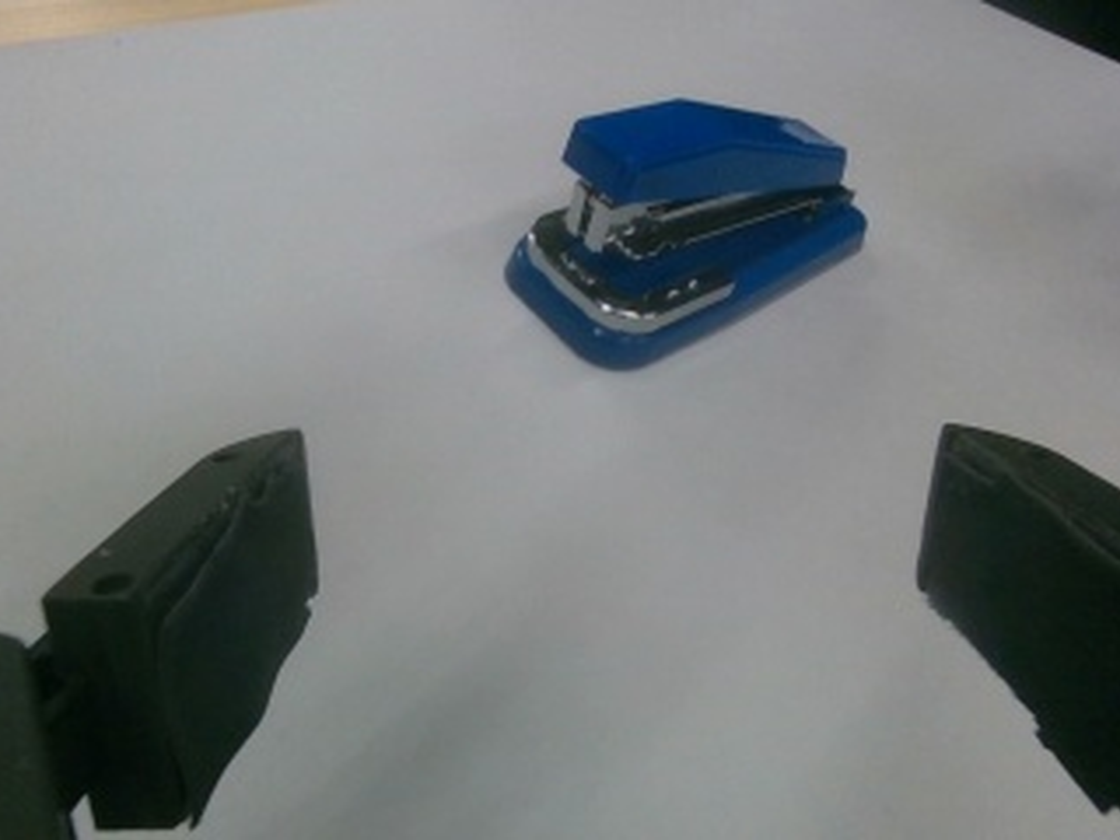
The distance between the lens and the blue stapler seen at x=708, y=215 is 23.2 centimeters.
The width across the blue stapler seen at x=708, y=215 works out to 7.0 centimeters.
